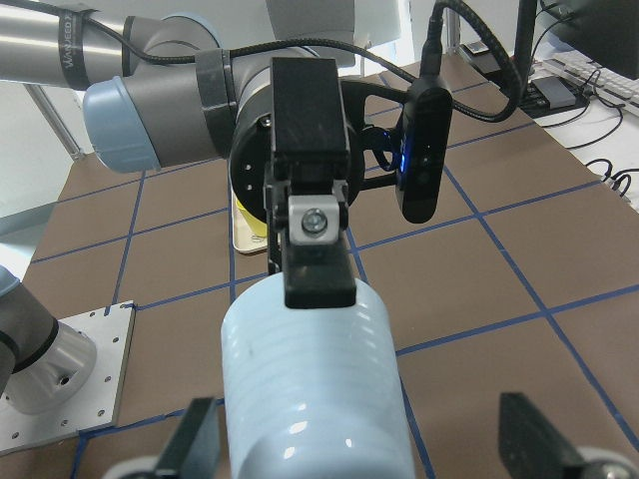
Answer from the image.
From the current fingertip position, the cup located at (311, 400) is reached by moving 16 mm left, 3 mm up and 1 mm back.
